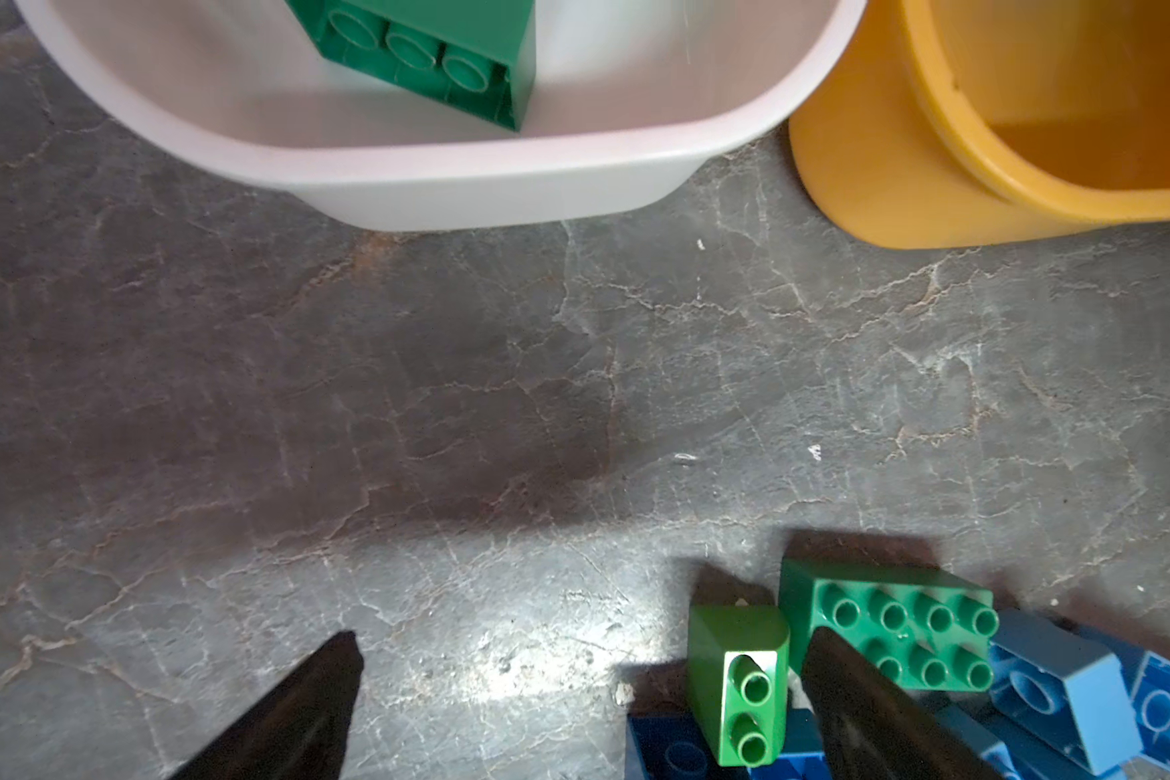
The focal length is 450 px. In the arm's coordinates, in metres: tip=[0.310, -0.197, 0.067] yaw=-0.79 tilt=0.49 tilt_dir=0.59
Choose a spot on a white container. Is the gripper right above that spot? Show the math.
White container: pixel (152, 48)
Spot straight below the gripper: (559, 562)
Error right in the image ≈ -0.085 m
Error up in the image ≈ 0.116 m
Image right, in the arm's axes = (cos(yaw), sin(yaw)) = (cos(-0.79), sin(-0.79)) = (0.704, -0.710)
Image up, in the arm's axes = (-sin(yaw), cos(yaw)) = (0.710, 0.704)
Move = error right * image right + error up * image up = -0.085 * (0.704, -0.710) + 0.116 * (0.710, 0.704) = (0.023, 0.142) m
New position = tip + move = (0.310, -0.197) + (0.023, 0.142) = (0.333, -0.055) m
Distance to move = sqrt(0.023^2 + 0.142^2) = 0.144 m
Lined up (within 0.02 m)? 0.144 >= 0.02, so no
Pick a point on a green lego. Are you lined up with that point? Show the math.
Green lego: pixel (914, 617)
Spot straight below the gripper: (559, 562)
Error right in the image ≈ 0.114 m
Error up in the image ≈ -0.014 m
Image right, in the arm's axes = (cos(yaw), sin(yaw)) = (cos(-0.79), sin(-0.79)) = (0.704, -0.710)
Image up, in the arm's axes = (-sin(yaw), cos(yaw)) = (0.710, 0.704)
Move = error right * image right + error up * image up = 0.114 * (0.704, -0.710) + (-0.014) * (0.710, 0.704) = (0.070, -0.091) m
New position = tip + move = (0.310, -0.197) + (0.070, -0.091) = (0.380, -0.288) m
Distance to move = sqrt(0.070^2 + (-0.091)^2) = 0.115 m
Lined up (within 0.02 m)? 0.115 >= 0.02, so no
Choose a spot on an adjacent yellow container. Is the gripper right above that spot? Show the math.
Adjacent yellow container: pixel (945, 95)
Spot straight below the gripper: (559, 562)
Error right in the image ≈ 0.076 m
Error up in the image ≈ 0.109 m
Image right, in the arm's axes = (cos(yaw), sin(yaw)) = (cos(-0.79), sin(-0.79)) = (0.704, -0.710)
Image up, in the arm's axes = (-sin(yaw), cos(yaw)) = (0.710, 0.704)
Move = error right * image right + error up * image up = 0.076 * (0.704, -0.710) + 0.109 * (0.710, 0.704) = (0.131, 0.023) m
New position = tip + move = (0.310, -0.197) + (0.131, 0.023) = (0.441, -0.174) m
Distance to move = sqrt(0.131^2 + 0.023^2) = 0.133 m
Lined up (within 0.02 m)? 0.133 >= 0.02, so no
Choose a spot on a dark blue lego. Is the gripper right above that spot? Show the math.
Dark blue lego: pixel (1057, 690)
Spot straight below the gripper: (559, 562)
Error right in the image ≈ 0.159 m
Error up in the image ≈ -0.036 m
Image right, in the arm's axes = (cos(yaw), sin(yaw)) = (cos(-0.79), sin(-0.79)) = (0.704, -0.710)
Image up, in the arm's axes = (-sin(yaw), cos(yaw)) = (0.710, 0.704)
Move = error right * image right + error up * image up = 0.159 * (0.704, -0.710) + (-0.036) * (0.710, 0.704) = (0.086, -0.138) m
New position = tip + move = (0.310, -0.197) + (0.086, -0.138) = (0.396, -0.335) m
Distance to move = sqrt(0.086^2 + (-0.138)^2) = 0.163 m
Lined up (within 0.02 m)? 0.163 >= 0.02, so no
